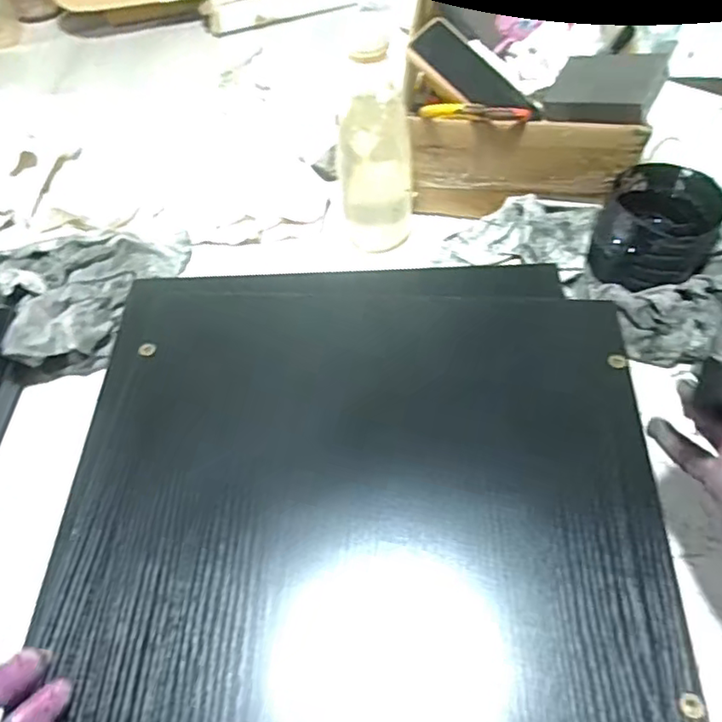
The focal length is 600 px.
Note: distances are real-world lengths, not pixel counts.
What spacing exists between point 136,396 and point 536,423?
0.971ft

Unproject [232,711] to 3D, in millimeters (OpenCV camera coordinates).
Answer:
(-71, 192, 332)

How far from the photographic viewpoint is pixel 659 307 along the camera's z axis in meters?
0.56

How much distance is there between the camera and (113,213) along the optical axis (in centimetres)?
72.1

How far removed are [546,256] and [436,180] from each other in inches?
5.72

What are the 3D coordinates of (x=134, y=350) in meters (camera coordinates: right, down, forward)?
(-0.180, -0.008, 0.481)

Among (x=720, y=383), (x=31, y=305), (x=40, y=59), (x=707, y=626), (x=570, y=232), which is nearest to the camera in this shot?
(x=720, y=383)

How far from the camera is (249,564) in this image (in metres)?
0.38

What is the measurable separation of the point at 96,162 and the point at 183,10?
37.5 centimetres

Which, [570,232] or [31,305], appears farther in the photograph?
[570,232]

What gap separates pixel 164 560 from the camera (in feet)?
1.25

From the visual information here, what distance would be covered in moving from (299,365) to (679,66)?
729 millimetres

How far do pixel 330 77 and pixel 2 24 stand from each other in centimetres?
60.5

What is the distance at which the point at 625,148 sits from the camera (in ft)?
1.95

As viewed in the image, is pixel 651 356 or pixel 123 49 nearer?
pixel 651 356

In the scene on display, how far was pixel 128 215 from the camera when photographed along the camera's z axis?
719 millimetres

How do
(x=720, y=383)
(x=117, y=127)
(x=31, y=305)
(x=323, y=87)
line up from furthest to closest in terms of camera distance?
(x=117, y=127) → (x=323, y=87) → (x=31, y=305) → (x=720, y=383)

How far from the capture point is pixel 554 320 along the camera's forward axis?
0.49 metres

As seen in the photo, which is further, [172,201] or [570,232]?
[172,201]

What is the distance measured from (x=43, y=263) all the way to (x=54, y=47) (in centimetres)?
50.8

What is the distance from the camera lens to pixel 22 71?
949 mm

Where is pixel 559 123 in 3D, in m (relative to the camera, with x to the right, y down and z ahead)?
(0.194, -0.232, 0.589)

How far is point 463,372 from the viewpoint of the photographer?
47.2 cm
